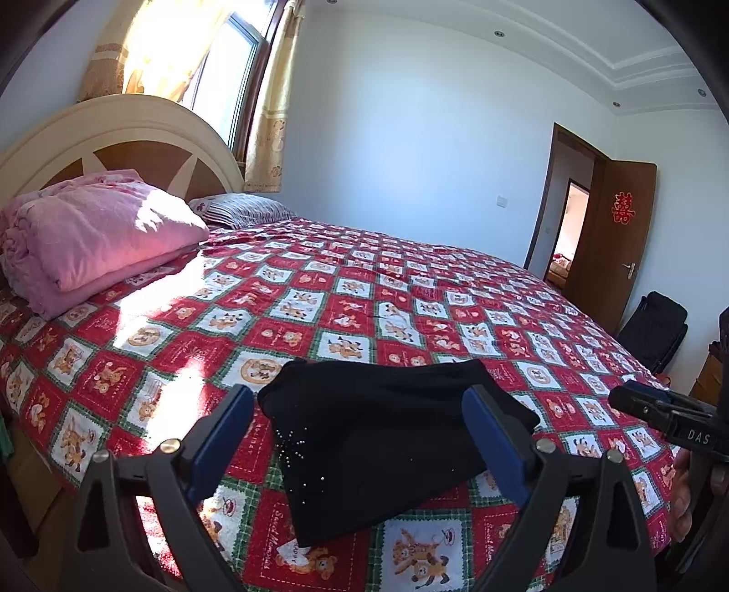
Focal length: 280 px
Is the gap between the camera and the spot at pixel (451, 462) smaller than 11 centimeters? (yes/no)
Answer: No
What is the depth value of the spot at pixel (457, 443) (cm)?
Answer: 24.1 centimeters
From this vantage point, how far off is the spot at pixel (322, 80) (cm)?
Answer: 179.7 centimeters
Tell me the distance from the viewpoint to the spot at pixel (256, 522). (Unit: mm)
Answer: 168 millimeters
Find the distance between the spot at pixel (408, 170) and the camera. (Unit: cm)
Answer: 211.6 centimeters
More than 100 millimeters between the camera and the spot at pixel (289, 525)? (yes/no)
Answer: Yes
